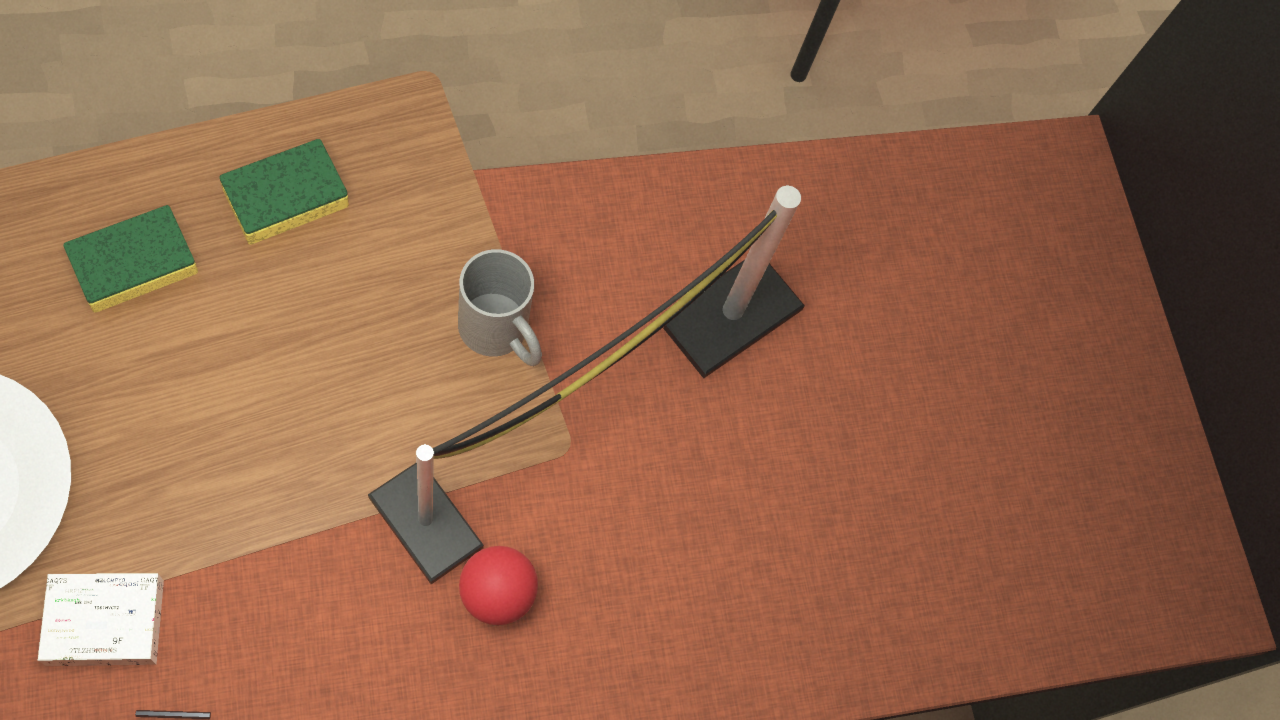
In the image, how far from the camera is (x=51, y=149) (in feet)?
7.063

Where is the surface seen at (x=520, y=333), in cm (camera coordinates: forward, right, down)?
(128.4, -10.9, -2.4)

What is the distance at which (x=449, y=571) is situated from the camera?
1223mm

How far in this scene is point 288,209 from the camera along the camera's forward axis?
1.302 m

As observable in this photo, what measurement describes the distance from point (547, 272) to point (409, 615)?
0.350 metres

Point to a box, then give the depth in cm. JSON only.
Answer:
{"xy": [101, 619], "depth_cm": 114.4}

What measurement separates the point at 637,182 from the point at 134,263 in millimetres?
478

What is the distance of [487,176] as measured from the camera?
4.516 ft

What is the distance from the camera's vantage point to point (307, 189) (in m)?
1.312

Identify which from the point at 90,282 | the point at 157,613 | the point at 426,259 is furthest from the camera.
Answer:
the point at 426,259

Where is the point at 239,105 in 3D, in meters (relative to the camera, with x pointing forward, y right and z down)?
(2.224, -0.632, -0.402)

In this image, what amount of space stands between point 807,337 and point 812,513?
17.5 centimetres

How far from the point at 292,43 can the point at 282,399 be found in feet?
3.868

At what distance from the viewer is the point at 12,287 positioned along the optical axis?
1267 millimetres

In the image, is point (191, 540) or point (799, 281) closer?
point (191, 540)

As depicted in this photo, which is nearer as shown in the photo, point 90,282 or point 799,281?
point 90,282

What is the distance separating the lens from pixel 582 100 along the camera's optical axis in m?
2.314

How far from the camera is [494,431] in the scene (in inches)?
44.59
